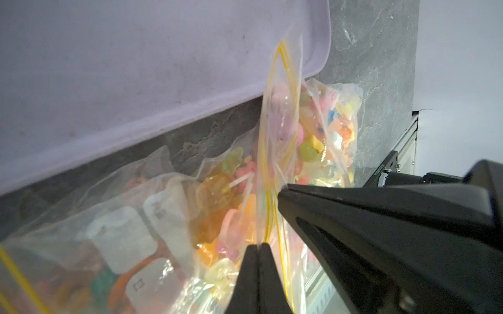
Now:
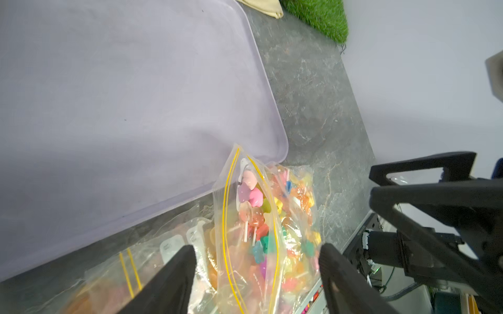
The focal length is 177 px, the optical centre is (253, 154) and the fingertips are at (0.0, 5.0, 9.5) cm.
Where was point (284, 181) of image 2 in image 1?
[326, 109]
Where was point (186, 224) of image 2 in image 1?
[143, 186]
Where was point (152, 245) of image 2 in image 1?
[68, 232]
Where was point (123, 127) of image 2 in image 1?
out of view
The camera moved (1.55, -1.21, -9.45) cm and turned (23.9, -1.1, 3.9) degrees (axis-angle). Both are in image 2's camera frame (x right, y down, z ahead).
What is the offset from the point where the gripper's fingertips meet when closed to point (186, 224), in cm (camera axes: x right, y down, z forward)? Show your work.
Same point in image 1: (143, 186)
Lens distortion: small
Without the rotation = (143, 186) rotated by (-23.9, 1.1, -3.9) degrees = (132, 283)
Disparity in y = 283 - 224 = 59 px
Pixels from centre = 283 - 154 = 129 px
Depth = (focal length × move down - pixels from centre × move ahead) / disparity = (177 × (-1.21) - 129 × (-9.45)) / 59 = (-214.17 - (-1219.05)) / 59 = 1004.88 / 59 = 17.0 cm
Right of the camera ≈ -6.5 cm
Down from the camera ≈ 6.3 cm
Offset = (right, down, depth) - fingertips = (-6.5, 6.3, 17.0) - (0.0, 5.0, 9.5) = (-6.5, 1.3, 7.5) cm
Between the fingers? no
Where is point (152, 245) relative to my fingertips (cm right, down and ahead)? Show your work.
Same point in image 1: (68, 232)
Lens distortion: small
Without the rotation = (68, 232) rotated by (-23.9, 1.1, -3.9) degrees = (18, 364)
Disparity in x = 18 - 152 = -134 px
Pixels from centre = 18 - 253 = -235 px
Depth = (focal length × move right - pixels from centre × move ahead) / disparity = (177 × 1.55 - (-235) × (-9.45)) / (-134) = (274.35 - 2220.75) / (-134) = -1946.4 / (-134) = 14.5 cm
Right of the camera ≈ -8.2 cm
Down from the camera ≈ 7.1 cm
Offset = (right, down, depth) - fingertips = (-8.2, 7.1, 14.5) - (0.0, 5.0, 9.5) = (-8.2, 2.1, 5.0) cm
Between the fingers? no
